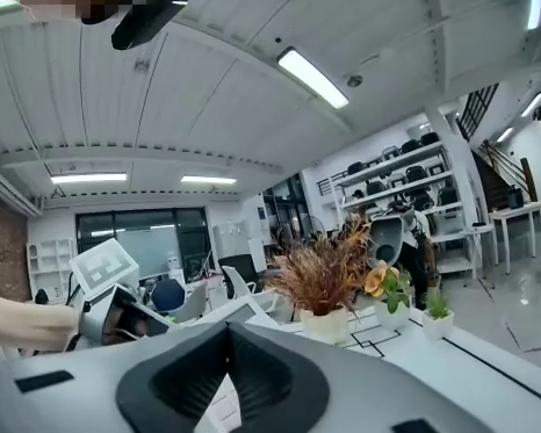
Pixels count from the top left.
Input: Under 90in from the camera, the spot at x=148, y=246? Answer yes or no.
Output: no
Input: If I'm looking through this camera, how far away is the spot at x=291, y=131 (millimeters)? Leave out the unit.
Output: 3019
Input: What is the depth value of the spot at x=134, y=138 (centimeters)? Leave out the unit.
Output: 191.9
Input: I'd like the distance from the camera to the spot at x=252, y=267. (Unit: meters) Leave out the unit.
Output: 2.157
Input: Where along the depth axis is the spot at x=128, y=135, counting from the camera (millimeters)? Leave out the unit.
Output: 1807
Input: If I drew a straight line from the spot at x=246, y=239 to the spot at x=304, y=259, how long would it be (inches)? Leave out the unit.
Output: 180.3
